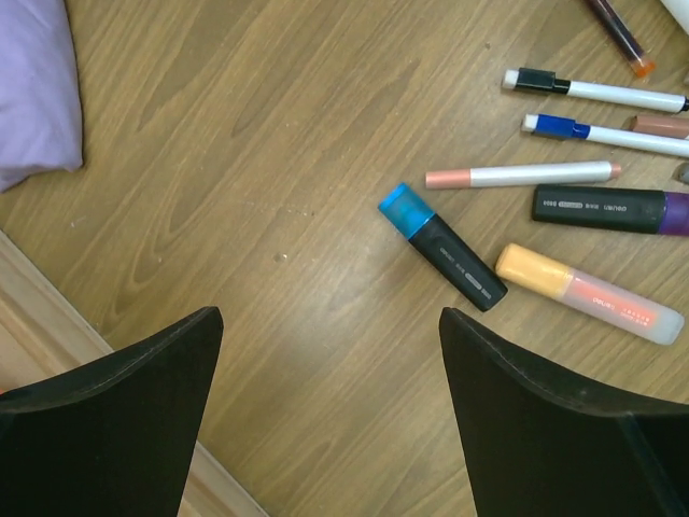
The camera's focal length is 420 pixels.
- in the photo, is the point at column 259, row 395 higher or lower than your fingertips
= lower
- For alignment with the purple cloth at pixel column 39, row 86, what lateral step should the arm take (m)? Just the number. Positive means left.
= 0.240
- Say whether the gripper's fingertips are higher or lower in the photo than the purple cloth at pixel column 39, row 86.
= lower
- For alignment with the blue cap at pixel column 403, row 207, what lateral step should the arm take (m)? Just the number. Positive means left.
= -0.045
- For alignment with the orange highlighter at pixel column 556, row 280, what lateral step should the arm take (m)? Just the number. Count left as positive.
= -0.142
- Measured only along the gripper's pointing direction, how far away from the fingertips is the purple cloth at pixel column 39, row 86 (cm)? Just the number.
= 24.1
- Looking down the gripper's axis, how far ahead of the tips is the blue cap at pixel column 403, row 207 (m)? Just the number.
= 0.135
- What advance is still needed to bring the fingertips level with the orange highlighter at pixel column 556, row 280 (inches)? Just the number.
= 3.3
